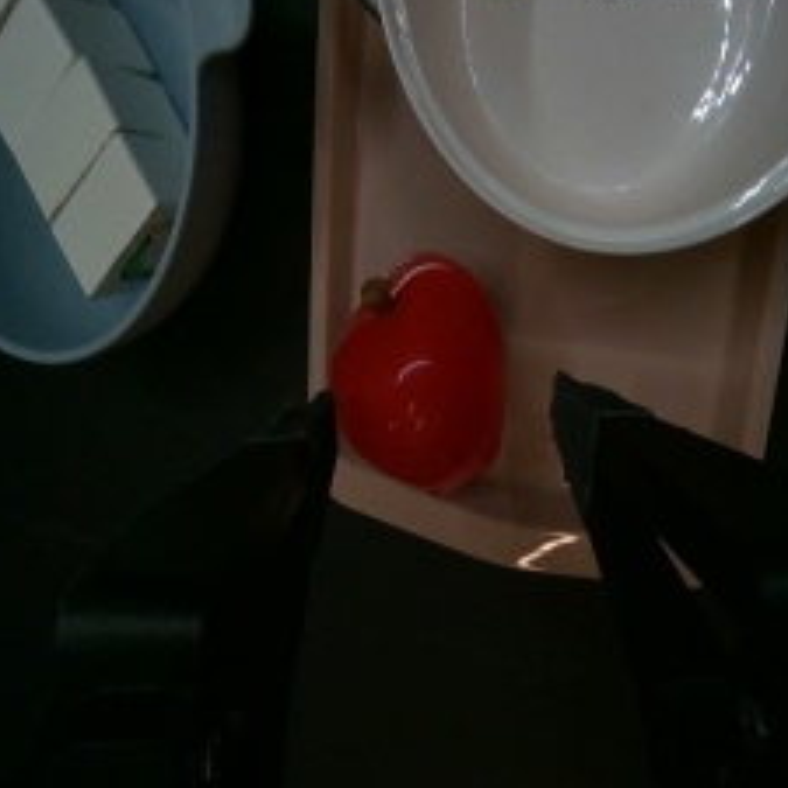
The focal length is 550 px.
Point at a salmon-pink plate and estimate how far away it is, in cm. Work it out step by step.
Location: (723, 390)
Edges: (312, 236), (785, 319)
Apparent span = sqrt((785 - 312)^2 + (319 - 236)^2) = 480 px
True span ≈ 15.8 cm
Distance = focal length * true span / apparent span = 550 * 15.8 / 480 = 18.1 cm
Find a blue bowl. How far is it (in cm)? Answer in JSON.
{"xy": [215, 166], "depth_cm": 16.7}
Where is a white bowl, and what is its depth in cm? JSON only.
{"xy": [635, 75], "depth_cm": 17.1}
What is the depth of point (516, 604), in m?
0.207
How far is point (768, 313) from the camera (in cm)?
17.0
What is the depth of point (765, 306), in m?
0.171
